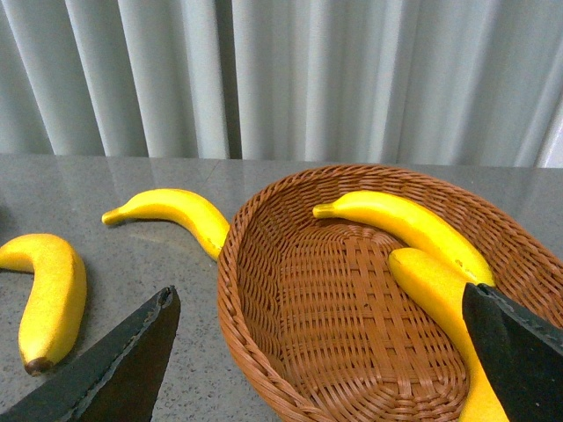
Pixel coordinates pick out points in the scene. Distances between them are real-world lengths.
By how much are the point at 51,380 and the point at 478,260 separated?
1.045 feet

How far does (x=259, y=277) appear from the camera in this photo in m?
0.305

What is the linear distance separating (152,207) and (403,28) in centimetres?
44.8

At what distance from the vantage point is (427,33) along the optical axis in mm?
545

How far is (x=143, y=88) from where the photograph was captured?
1.929ft

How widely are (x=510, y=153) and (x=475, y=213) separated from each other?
0.362 m

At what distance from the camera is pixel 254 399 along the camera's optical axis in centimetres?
23.9

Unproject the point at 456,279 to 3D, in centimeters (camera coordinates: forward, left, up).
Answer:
(27.9, -14.0, -5.1)

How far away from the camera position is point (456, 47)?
0.547 meters

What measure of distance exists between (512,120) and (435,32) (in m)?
0.204

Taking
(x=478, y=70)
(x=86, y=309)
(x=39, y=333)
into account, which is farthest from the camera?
(x=478, y=70)

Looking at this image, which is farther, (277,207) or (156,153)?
(156,153)

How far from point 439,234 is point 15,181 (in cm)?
62.0

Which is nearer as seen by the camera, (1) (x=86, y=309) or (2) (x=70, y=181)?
(1) (x=86, y=309)

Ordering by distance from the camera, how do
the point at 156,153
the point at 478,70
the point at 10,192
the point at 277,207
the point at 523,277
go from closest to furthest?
the point at 523,277 → the point at 277,207 → the point at 10,192 → the point at 478,70 → the point at 156,153

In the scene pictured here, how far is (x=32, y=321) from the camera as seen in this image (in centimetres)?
25.7

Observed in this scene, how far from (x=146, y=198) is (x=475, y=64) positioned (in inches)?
21.10

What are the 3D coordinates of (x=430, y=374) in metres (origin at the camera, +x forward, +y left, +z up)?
(0.243, -0.104, -0.112)

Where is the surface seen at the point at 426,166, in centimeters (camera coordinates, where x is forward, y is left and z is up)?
(62.3, -25.7, 8.7)

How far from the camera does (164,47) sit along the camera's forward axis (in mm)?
576

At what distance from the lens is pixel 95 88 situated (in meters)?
0.588

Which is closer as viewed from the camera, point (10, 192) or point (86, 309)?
point (86, 309)

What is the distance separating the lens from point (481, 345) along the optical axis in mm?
92
